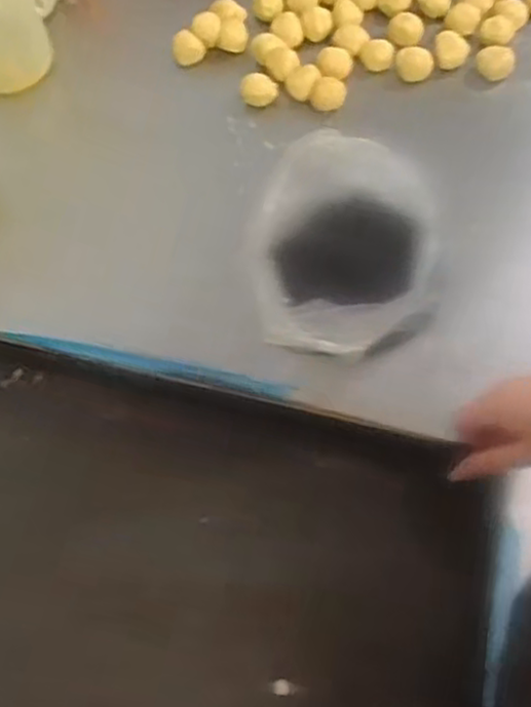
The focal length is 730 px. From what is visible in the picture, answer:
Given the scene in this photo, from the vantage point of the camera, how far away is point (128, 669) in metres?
0.586

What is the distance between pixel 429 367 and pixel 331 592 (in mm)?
225

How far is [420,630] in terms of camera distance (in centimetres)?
58.5

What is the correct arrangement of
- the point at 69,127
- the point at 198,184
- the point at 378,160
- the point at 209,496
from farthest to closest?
the point at 198,184 > the point at 69,127 > the point at 378,160 > the point at 209,496

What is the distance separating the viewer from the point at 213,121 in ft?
3.448

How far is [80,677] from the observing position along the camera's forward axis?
1.927ft

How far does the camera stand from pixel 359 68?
2.875ft

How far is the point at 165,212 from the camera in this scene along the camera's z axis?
112.4 cm

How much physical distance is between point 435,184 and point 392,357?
263 millimetres

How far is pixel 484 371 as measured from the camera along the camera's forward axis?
2.251 feet

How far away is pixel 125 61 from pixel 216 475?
0.640 m

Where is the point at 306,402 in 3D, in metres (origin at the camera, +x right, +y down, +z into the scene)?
(0.040, 0.046, 0.685)

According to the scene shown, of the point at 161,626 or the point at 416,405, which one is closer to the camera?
the point at 161,626

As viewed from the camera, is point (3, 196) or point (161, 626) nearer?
point (161, 626)

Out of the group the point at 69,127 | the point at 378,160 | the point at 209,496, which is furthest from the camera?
the point at 69,127

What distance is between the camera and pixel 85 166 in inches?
41.51

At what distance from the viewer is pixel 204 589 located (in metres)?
0.606

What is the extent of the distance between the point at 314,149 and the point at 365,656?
0.485 m

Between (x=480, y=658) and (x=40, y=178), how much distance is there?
0.830m

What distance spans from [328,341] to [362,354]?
34mm

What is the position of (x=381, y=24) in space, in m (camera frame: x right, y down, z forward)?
(0.147, -0.414, 0.900)

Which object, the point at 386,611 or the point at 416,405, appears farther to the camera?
the point at 416,405

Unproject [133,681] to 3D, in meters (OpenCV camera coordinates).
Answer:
(-0.100, 0.254, 0.582)
